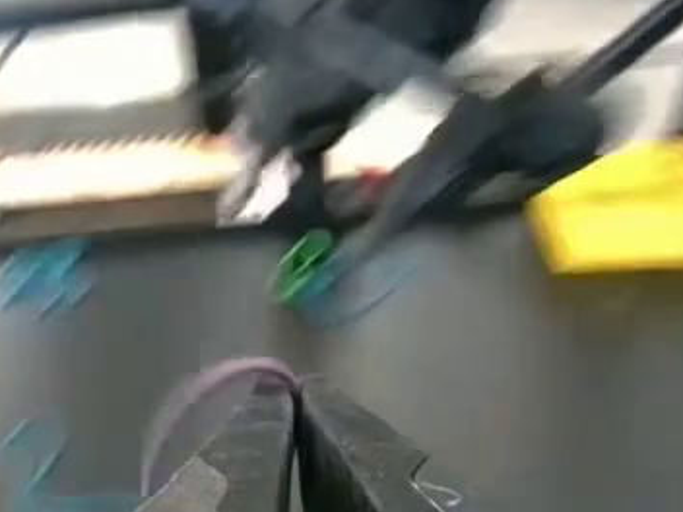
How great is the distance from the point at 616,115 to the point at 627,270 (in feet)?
1.222

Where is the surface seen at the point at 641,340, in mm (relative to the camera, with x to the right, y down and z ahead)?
(227, 67, 524)

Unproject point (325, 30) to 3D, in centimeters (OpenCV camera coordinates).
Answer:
(-0.8, -8.7, 25.1)

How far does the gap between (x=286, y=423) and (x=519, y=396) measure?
0.423 meters

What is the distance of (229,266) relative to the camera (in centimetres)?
58.8

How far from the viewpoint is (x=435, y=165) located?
0.244m

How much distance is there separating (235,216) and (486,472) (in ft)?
1.100

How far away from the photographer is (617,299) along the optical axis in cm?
56.0

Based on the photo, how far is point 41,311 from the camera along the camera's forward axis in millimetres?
540

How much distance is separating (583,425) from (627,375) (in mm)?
63

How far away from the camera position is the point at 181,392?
47.2 centimetres

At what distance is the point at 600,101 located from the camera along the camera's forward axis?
24.9cm

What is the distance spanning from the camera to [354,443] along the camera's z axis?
0.078 meters

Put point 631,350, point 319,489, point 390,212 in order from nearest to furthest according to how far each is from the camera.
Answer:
point 319,489, point 390,212, point 631,350

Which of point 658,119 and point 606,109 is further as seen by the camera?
point 658,119

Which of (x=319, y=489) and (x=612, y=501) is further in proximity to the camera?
(x=612, y=501)

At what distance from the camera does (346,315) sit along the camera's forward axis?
0.540 metres

